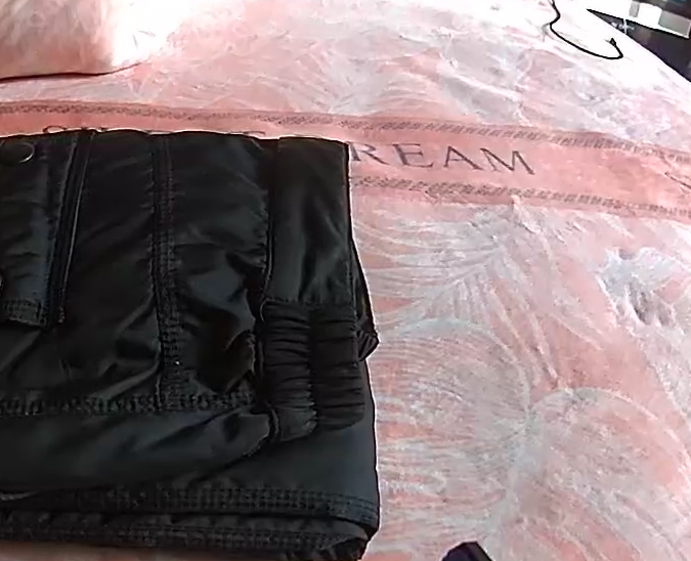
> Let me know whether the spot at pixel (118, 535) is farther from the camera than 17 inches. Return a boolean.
False
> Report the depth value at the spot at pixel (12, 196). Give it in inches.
~10.2 inches.
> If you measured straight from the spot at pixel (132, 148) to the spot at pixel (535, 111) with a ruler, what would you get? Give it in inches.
~18.4 inches.
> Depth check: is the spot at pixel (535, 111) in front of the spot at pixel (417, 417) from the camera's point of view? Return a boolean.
False
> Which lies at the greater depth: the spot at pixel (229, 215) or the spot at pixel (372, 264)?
The spot at pixel (372, 264).
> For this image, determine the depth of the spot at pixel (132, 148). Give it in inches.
~11.4 inches.
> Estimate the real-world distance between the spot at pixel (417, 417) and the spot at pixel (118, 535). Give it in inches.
~6.1 inches.
